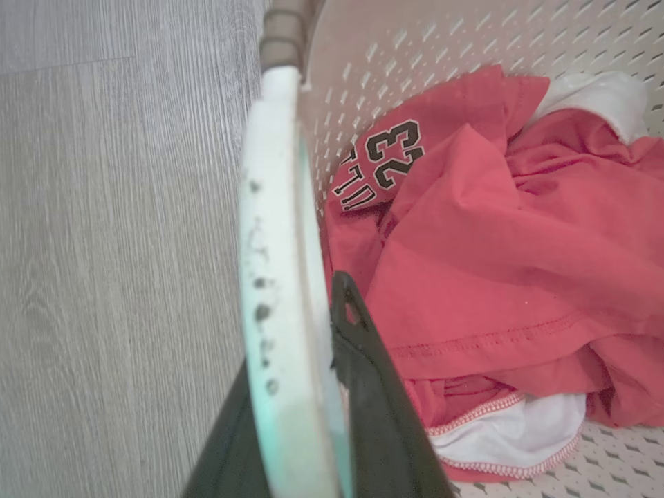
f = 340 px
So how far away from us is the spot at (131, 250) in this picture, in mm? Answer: Roughly 304 mm.
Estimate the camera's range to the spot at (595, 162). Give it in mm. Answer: Roughly 174 mm.
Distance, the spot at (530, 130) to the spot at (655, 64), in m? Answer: Roughly 0.077 m.
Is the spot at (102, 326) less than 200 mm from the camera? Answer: No.
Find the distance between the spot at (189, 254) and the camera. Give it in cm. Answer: Roughly 30.9 cm.
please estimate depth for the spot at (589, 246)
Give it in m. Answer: Roughly 0.135 m.
